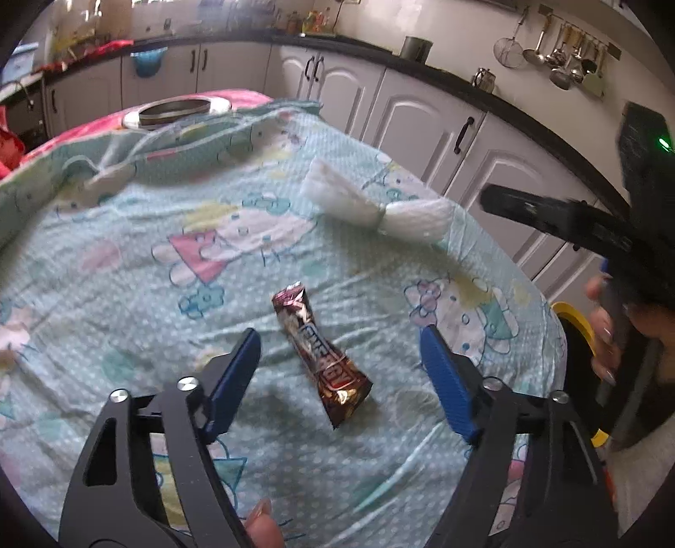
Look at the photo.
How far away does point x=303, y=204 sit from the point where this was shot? 22.6 cm.
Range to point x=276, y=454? 9.8 cm.
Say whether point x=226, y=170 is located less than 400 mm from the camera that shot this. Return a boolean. True
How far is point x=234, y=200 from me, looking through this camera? 20.7 cm.
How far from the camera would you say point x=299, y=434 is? 10.7 cm.
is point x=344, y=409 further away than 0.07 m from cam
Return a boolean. True
